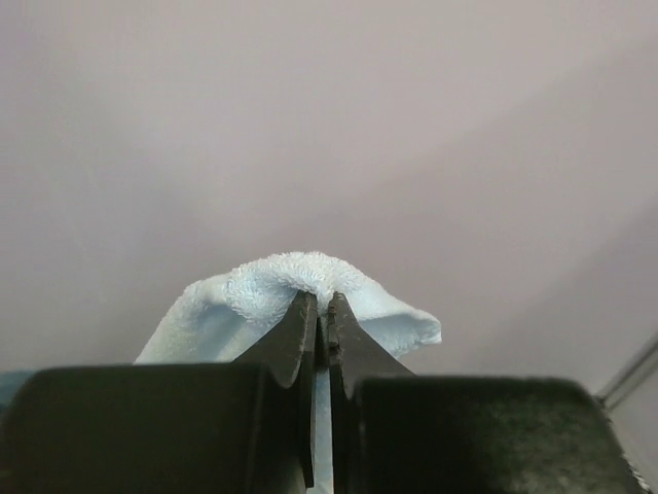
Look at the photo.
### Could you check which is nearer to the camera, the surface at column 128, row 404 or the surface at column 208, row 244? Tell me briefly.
The surface at column 128, row 404 is nearer.

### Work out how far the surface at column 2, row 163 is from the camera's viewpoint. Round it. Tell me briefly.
Somewhere near 40 cm.

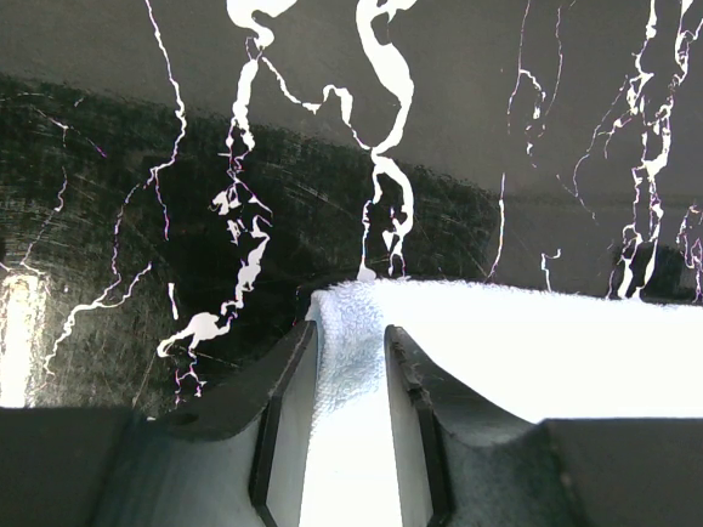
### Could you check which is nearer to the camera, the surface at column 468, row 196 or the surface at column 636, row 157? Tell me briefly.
The surface at column 468, row 196 is nearer.

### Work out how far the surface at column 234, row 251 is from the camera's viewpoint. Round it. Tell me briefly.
Somewhere near 15 cm.

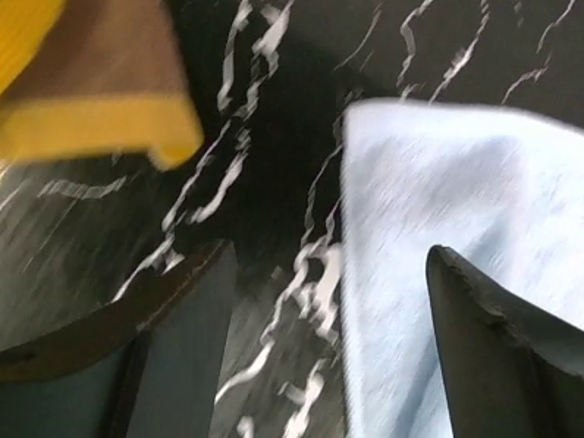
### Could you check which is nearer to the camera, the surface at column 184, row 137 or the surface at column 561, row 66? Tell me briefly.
The surface at column 184, row 137 is nearer.

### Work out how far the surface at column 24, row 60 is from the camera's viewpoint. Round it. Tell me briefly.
Somewhere near 14 cm.

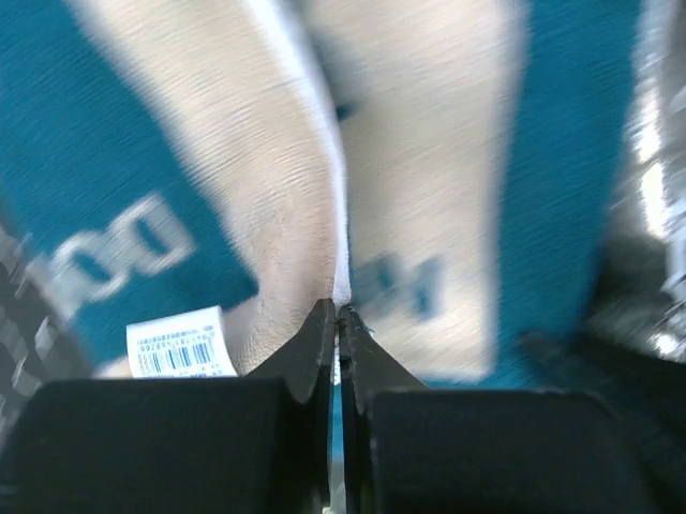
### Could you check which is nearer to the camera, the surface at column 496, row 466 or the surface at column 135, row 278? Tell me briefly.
The surface at column 496, row 466 is nearer.

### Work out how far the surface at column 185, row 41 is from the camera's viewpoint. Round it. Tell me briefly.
Somewhere near 13 cm.

